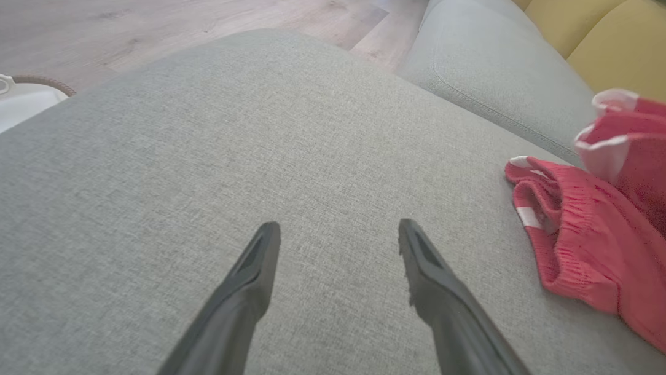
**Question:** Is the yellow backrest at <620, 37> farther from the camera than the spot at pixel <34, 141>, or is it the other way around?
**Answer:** the yellow backrest at <620, 37>

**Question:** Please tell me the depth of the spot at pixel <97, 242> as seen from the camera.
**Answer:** ~13.7 centimeters

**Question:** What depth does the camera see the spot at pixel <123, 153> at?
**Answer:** ~17.5 centimeters

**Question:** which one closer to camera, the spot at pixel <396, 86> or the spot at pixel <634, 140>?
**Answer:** the spot at pixel <634, 140>

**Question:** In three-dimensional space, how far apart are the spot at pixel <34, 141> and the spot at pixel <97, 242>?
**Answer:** ~9.2 centimeters

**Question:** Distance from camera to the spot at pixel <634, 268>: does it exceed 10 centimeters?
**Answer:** yes

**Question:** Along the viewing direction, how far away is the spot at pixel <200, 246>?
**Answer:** ~14.7 centimeters

